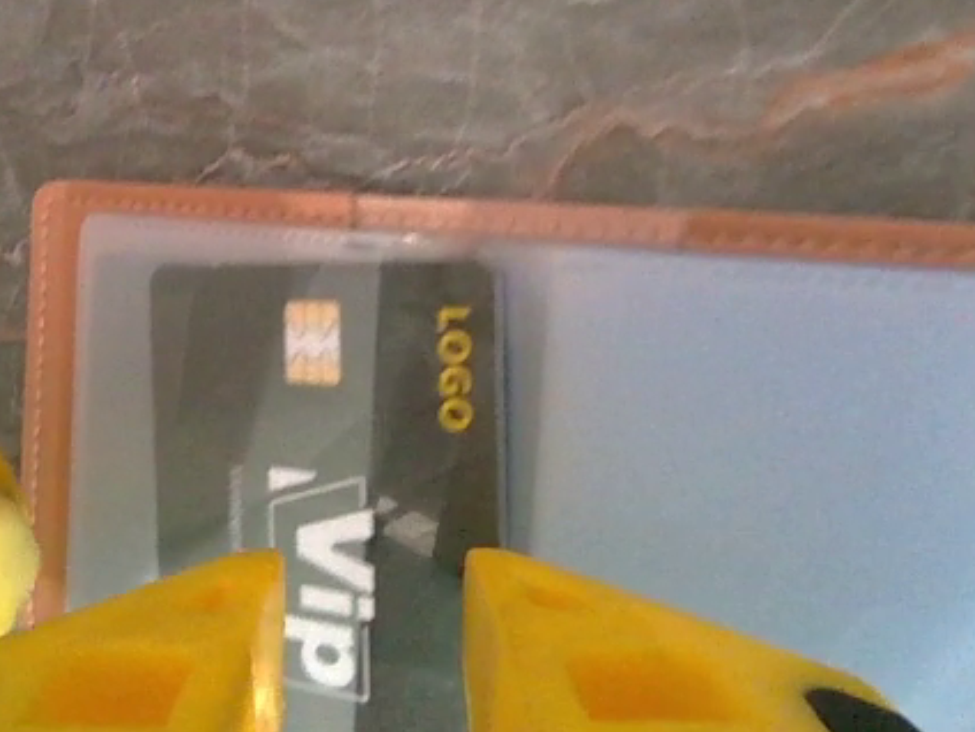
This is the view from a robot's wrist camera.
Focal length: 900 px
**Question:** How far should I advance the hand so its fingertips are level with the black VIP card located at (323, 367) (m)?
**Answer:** ~0.037 m

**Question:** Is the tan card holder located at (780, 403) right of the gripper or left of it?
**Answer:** right

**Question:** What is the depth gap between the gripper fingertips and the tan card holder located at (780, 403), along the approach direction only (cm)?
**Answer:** ~1.6 cm

